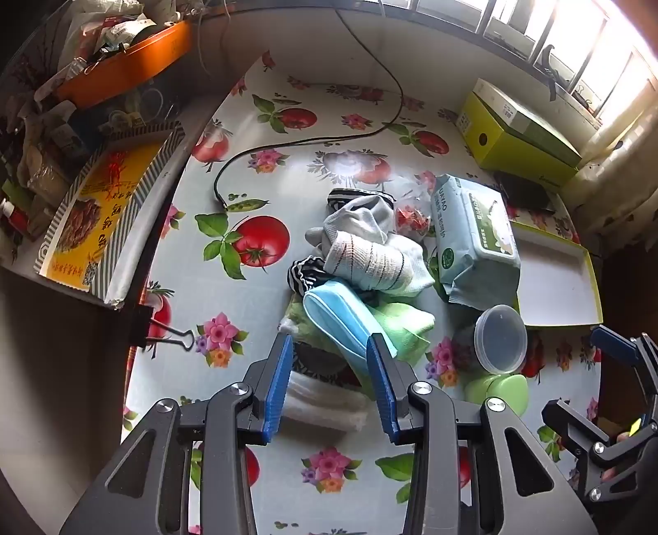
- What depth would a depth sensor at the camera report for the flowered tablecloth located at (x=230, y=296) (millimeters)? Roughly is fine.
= 259
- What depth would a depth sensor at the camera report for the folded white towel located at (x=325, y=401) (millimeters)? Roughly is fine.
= 204
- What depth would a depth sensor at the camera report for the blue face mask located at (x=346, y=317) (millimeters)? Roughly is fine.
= 192
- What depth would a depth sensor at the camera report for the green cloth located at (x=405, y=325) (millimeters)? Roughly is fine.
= 208
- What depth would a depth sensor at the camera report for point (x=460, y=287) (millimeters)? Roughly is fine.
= 245
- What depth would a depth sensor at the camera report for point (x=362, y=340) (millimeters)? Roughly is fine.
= 186
